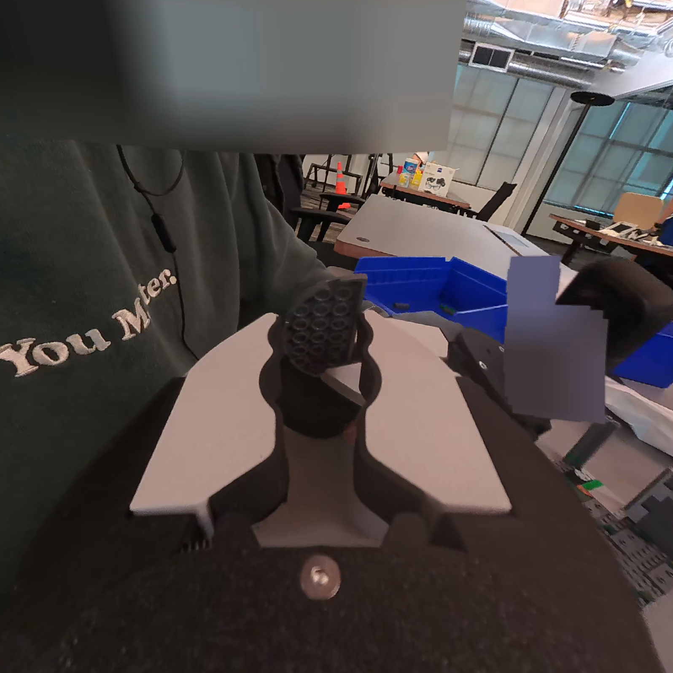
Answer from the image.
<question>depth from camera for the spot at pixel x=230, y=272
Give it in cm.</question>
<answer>30.8 centimeters</answer>
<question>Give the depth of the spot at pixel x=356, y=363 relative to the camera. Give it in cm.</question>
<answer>16.5 centimeters</answer>
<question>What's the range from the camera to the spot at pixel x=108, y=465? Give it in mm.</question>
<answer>67 millimeters</answer>
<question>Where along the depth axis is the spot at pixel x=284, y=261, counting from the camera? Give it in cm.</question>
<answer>40.0 centimeters</answer>
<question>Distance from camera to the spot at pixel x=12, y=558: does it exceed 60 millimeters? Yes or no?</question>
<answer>Yes</answer>
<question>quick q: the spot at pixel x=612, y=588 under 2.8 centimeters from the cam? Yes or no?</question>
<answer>No</answer>
